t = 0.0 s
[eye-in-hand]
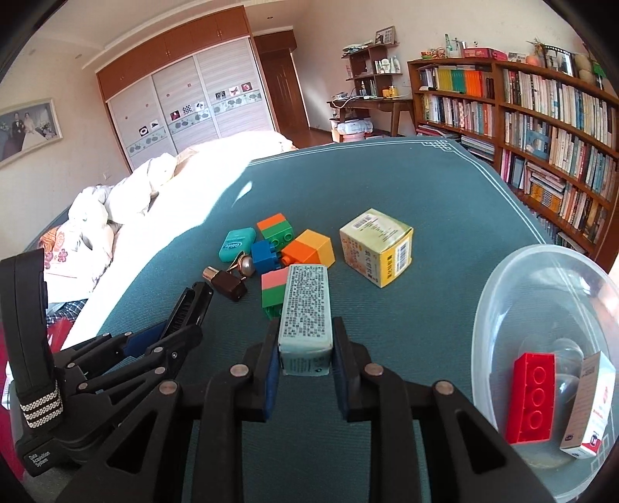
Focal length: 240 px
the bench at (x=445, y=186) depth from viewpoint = 11.6 in.
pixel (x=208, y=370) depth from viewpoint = 7.0 in.
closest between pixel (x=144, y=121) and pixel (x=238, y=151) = Pixel (x=238, y=151).
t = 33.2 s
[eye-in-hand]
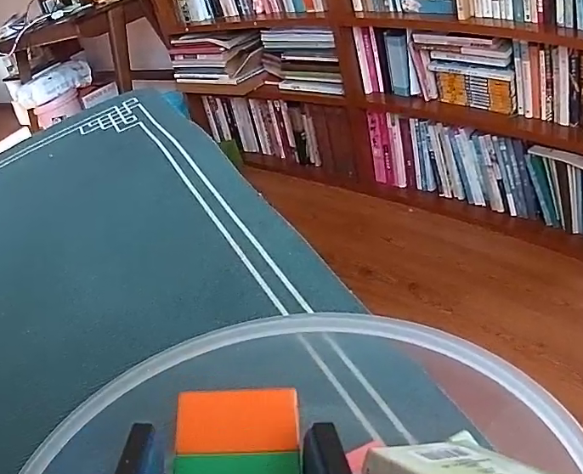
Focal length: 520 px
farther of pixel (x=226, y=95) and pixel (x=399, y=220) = Pixel (x=226, y=95).
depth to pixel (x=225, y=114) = 74.0 in.
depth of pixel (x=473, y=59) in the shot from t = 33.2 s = 47.4 in.
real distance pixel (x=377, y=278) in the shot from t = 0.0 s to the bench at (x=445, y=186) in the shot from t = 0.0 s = 8.6 in.
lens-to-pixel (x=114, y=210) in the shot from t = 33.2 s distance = 14.6 in.
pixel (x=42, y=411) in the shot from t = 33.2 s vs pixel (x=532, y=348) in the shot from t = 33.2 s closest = Pixel (x=42, y=411) in the shot from t = 33.2 s.
